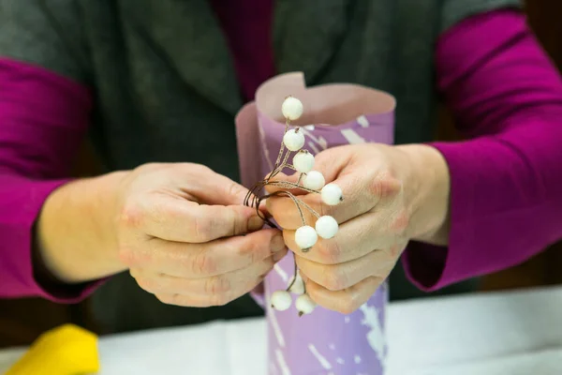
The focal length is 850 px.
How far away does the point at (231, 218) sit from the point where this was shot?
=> 53.2 centimetres
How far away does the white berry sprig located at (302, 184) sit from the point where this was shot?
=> 51.4 centimetres
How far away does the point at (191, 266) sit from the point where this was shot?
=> 54.1 centimetres
